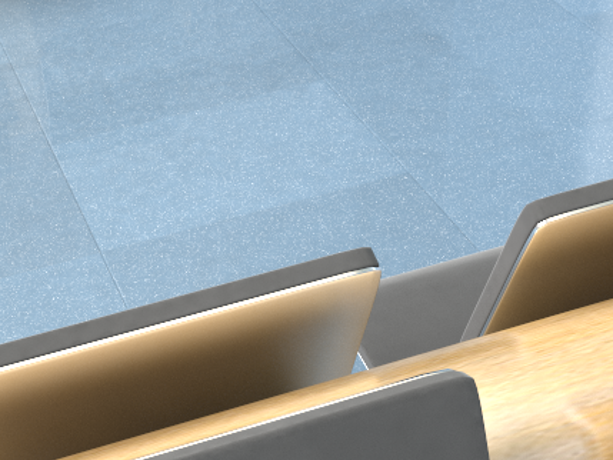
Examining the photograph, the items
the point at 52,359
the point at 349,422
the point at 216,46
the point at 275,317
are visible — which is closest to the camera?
the point at 349,422

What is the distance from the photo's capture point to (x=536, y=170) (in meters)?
2.96

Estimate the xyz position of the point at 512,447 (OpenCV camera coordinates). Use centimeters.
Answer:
(19, 20, 119)

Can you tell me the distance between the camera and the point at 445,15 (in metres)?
3.61

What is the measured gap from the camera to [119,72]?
3.43 m

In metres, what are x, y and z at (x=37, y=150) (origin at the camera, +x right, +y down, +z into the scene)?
(-0.67, -0.20, 3.11)

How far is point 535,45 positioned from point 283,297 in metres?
2.40

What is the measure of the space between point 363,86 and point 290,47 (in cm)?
30

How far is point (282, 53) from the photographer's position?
347 cm

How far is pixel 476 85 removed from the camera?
328 cm

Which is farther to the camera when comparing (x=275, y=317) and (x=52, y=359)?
(x=275, y=317)

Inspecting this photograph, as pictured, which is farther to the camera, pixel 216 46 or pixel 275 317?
pixel 216 46

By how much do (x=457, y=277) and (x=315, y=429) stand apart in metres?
0.97

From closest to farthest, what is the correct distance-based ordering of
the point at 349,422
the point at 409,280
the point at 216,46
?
1. the point at 349,422
2. the point at 409,280
3. the point at 216,46

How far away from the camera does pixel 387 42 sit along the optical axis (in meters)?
3.50

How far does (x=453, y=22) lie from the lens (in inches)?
141

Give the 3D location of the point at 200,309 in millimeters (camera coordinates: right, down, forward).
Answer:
(-98, 73, 1168)

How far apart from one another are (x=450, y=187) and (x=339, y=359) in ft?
5.24

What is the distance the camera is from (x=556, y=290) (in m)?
1.42

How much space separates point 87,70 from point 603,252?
2.30m

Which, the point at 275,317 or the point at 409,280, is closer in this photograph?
the point at 275,317

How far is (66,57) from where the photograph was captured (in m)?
3.51

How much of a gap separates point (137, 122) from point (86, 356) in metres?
2.11
